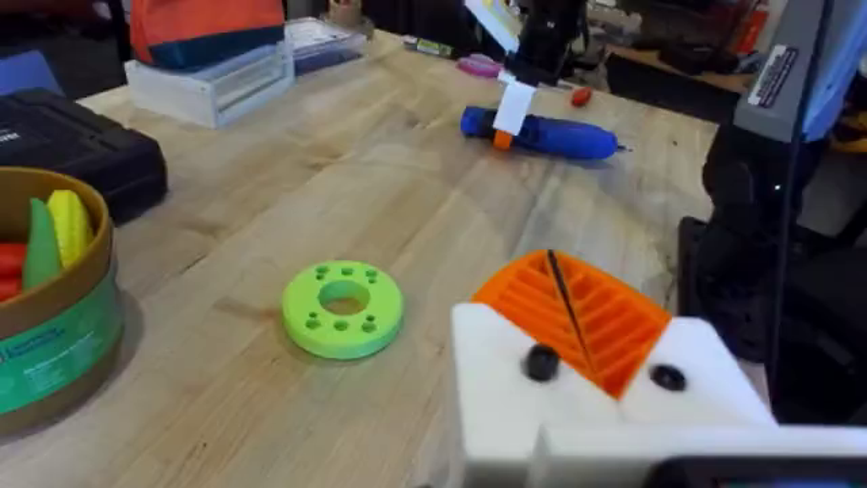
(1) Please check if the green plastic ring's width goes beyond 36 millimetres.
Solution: Yes.
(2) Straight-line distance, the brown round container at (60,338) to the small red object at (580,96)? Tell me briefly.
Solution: Close to 790 millimetres.
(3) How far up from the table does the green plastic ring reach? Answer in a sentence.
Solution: I'd say 20 millimetres.
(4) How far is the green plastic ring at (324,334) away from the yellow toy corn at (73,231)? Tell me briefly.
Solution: Roughly 158 millimetres in a straight line.
